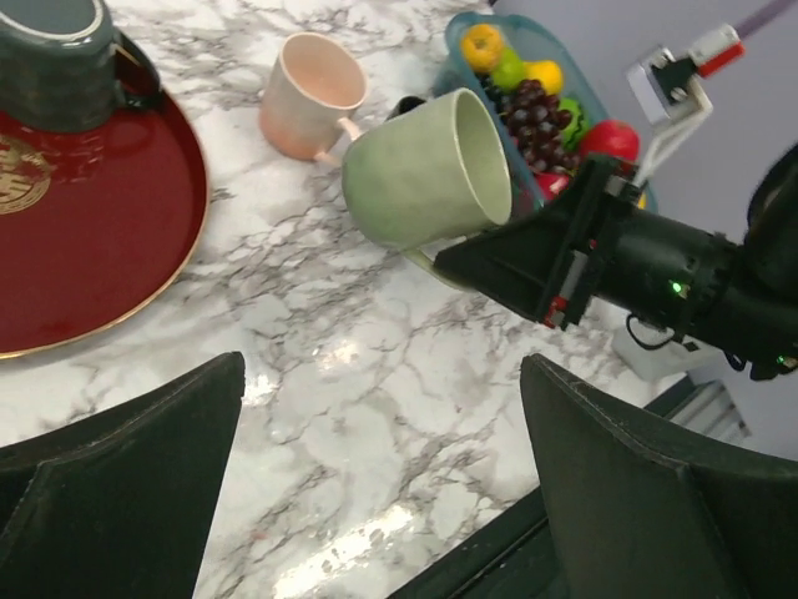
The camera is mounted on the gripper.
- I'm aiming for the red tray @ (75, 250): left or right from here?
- Left.
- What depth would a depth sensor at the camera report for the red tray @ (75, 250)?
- Approximately 14.5 in.
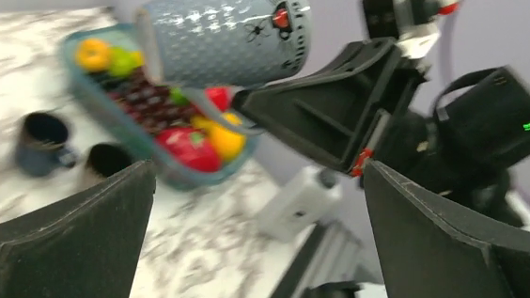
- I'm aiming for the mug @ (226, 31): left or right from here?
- Left.
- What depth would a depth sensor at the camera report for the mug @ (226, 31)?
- Approximately 7.9 in.
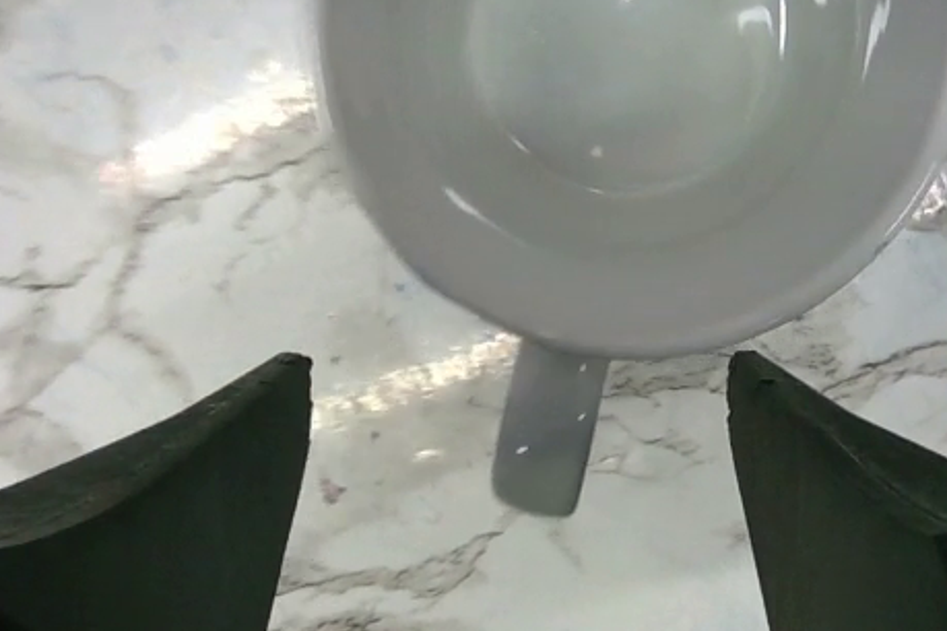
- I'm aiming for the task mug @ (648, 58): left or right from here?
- Right.
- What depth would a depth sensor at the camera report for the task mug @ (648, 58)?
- Approximately 7.4 in.
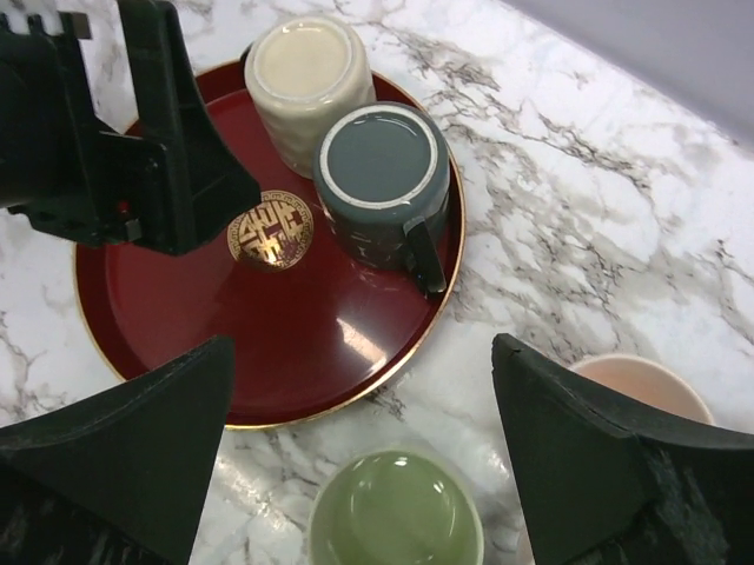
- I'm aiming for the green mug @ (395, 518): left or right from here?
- Right.
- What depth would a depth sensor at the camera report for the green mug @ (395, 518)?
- Approximately 10.1 in.
